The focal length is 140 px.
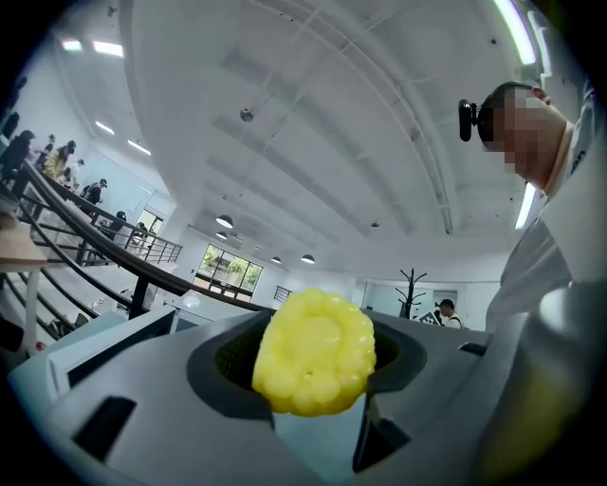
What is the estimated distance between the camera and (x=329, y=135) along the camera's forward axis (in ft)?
6.722

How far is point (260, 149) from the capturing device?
2.814 m

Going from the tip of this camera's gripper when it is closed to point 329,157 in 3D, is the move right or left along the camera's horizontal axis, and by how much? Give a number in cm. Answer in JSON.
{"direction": "right", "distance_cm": 48.3}

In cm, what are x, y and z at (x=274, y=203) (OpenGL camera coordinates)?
(-97.0, 124.3, -446.1)

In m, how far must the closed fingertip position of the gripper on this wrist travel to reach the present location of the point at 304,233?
5.818

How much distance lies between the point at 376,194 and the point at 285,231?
3.989 m

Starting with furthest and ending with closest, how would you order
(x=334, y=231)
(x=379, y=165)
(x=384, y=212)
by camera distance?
(x=334, y=231)
(x=384, y=212)
(x=379, y=165)

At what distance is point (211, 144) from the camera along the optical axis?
2.860m

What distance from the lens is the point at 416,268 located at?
3.404 m

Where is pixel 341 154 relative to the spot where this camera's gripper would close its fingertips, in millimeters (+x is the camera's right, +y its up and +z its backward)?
(636, 1586, -2118)

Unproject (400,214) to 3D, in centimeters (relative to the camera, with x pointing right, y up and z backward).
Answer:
(246.3, 70.2, -326.1)

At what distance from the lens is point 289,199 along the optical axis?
4428mm

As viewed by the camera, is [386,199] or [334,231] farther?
[334,231]

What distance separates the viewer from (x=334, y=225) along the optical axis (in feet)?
16.195

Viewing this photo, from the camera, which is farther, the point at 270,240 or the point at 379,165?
the point at 270,240

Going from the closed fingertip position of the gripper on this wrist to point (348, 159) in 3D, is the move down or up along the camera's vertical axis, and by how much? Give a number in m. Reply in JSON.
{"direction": "up", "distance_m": 1.534}

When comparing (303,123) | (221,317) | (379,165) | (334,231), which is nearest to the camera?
(221,317)

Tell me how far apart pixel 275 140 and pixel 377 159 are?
2037 mm

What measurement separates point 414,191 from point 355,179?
1.300 m

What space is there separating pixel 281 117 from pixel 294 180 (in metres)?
1.632

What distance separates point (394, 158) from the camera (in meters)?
2.050

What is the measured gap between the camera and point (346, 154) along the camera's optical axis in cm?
226.8

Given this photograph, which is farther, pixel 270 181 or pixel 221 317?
pixel 270 181

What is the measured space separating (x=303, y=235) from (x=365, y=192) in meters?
3.460

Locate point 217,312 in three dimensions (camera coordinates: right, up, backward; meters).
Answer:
(-0.310, -0.251, -0.436)

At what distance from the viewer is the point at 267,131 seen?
2.393m

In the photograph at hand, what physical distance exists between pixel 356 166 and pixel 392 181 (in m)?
0.843
